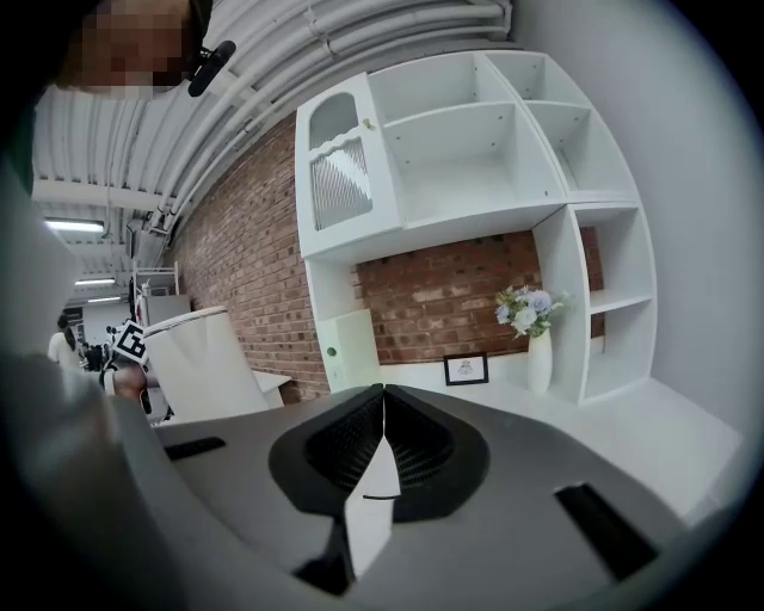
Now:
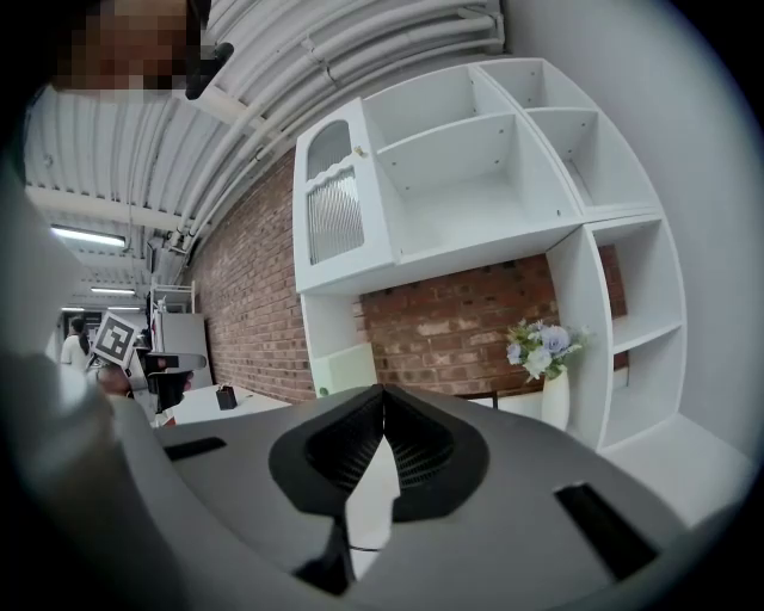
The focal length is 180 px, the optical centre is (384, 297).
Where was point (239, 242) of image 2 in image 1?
[225, 217]
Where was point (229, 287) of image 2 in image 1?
[216, 264]
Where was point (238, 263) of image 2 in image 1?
[224, 238]
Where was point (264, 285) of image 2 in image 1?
[254, 259]
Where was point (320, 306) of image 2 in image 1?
[323, 271]
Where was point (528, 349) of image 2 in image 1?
[515, 310]
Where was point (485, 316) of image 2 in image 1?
[475, 284]
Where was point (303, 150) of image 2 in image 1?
[305, 121]
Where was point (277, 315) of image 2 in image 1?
[270, 288]
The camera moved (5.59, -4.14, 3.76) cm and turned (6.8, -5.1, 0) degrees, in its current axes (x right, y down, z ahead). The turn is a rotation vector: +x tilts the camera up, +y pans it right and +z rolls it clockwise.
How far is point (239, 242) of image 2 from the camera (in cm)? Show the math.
Same point in image 1: (225, 217)
Lens distortion: too large to triangulate
Estimated depth ≈ 135.8 cm
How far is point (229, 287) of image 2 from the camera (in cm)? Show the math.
Same point in image 1: (216, 264)
Lens distortion: too large to triangulate
Estimated depth ≈ 140.0 cm
